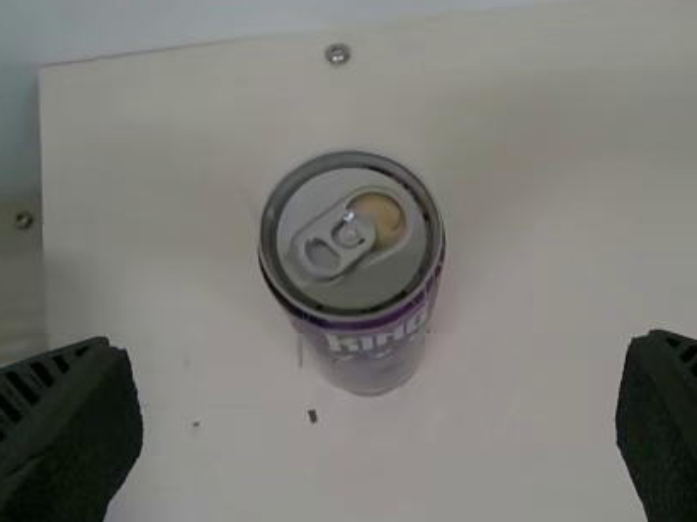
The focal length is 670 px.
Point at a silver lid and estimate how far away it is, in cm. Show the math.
Location: (351, 238)
Edge pixels: (281, 266), (421, 210)
Size in pixels = sqrt((421 - 281)^2 + (266 - 210)^2) = 151 px
Actual size: about 4.4 cm
Depth = focal length * actual size / size in pixels = 670 * 4.4 / 151 = 19.5 cm
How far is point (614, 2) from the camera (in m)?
0.405
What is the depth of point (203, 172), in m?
0.360
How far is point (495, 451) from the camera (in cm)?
32.8
